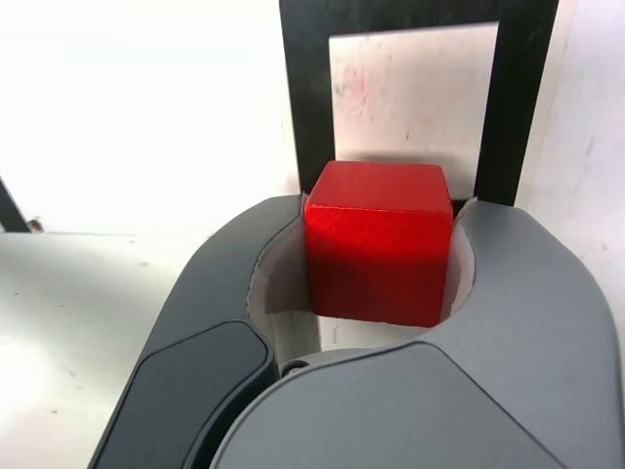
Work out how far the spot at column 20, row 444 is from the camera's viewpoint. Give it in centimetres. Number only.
40.4
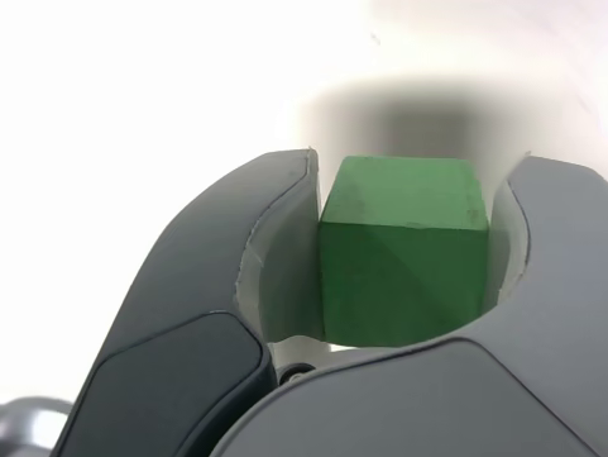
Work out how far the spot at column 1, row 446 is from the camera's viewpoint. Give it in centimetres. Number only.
36.2
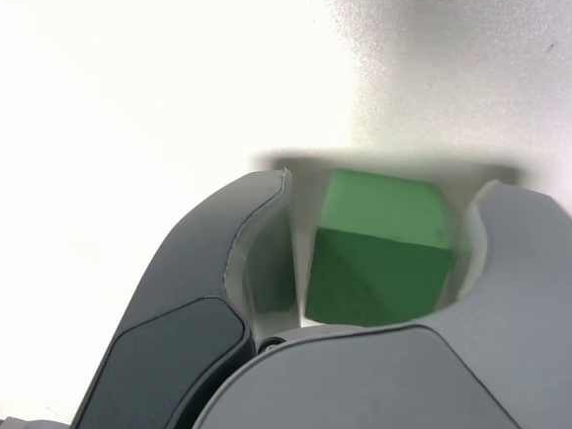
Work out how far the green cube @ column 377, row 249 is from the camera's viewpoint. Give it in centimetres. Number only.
11.1
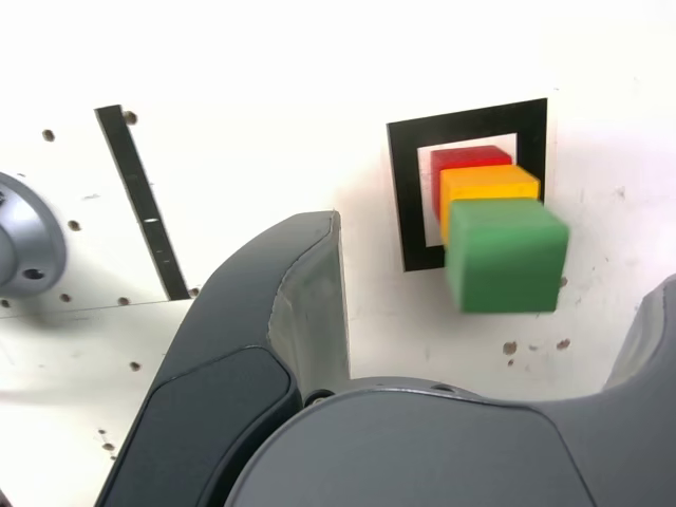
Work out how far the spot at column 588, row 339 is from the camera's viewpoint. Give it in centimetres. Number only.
31.2
